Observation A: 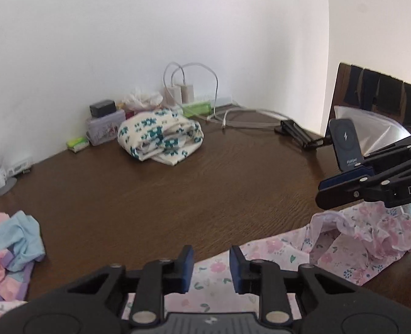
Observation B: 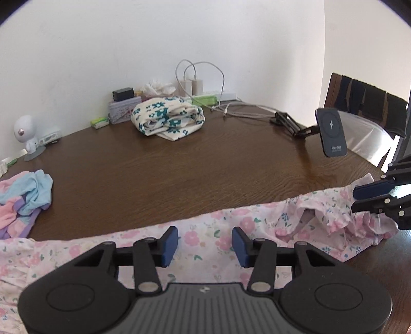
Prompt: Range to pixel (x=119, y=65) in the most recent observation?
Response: Its depth is about 47.4 centimeters.

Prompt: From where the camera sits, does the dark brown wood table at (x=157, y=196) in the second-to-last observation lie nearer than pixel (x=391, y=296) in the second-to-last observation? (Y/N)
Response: N

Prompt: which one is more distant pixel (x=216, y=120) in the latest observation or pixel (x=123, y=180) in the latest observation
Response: Pixel (x=216, y=120) in the latest observation, it's more distant.

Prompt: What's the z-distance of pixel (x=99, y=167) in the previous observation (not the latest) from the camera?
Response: Roughly 43.6 centimeters from the viewpoint.

